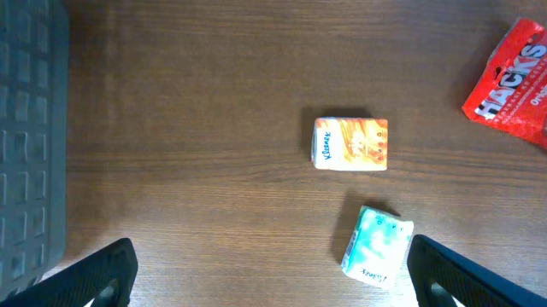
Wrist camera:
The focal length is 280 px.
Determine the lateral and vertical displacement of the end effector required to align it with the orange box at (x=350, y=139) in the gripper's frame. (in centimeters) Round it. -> Right 8 cm, down 4 cm.
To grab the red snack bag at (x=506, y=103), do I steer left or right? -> Right.
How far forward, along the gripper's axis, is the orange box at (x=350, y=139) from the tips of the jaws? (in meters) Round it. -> 0.20 m.
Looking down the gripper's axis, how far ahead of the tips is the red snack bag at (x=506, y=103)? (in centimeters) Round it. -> 21 cm.
